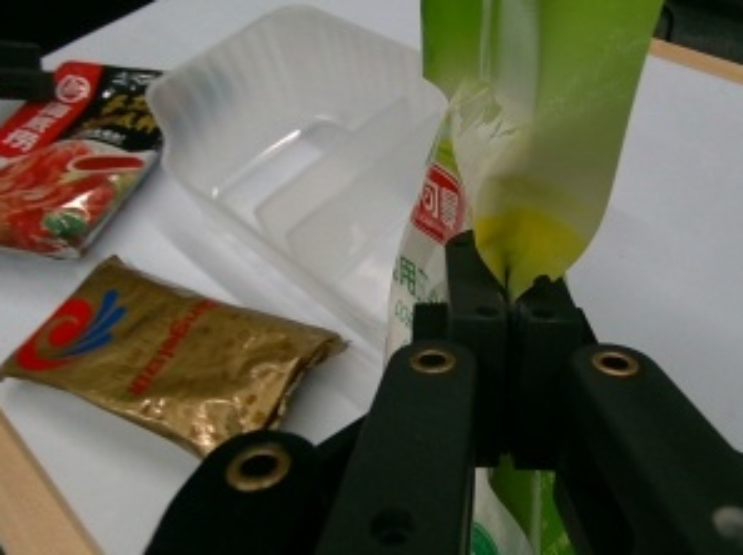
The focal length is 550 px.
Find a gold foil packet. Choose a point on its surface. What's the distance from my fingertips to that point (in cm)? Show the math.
Where the fingertips would meet: at (487, 286), depth: about 11.2 cm
Gold foil packet: at (186, 361), depth: about 27.7 cm
Ahead = object depth - fingertip depth = 27.7 - 11.2 = 16.5 cm
Right of the fingertips: about -14.1 cm
Down from the fingertips: about 4.8 cm
Total distance = sqrt(ahead^2 + right^2 + down^2) = sqrt(16.5^2 + (-14.1)^2 + 4.8^2) = 22.2 cm
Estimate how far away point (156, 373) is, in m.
0.27
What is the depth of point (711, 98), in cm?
41.6
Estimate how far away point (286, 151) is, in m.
0.42
